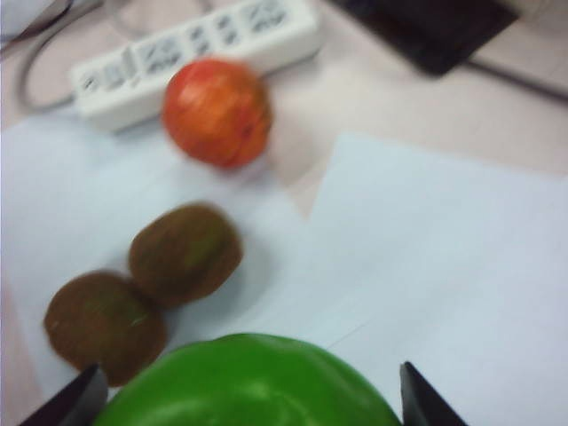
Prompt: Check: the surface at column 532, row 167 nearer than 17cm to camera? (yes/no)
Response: no

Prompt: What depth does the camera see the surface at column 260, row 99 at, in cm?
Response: about 25.6cm

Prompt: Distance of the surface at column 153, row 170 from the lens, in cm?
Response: about 31.9cm

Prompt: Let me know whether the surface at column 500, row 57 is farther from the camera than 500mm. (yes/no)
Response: no

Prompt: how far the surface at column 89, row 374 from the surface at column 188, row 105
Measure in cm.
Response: about 19.9cm

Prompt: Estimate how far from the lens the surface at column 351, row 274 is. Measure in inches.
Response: about 10.6in

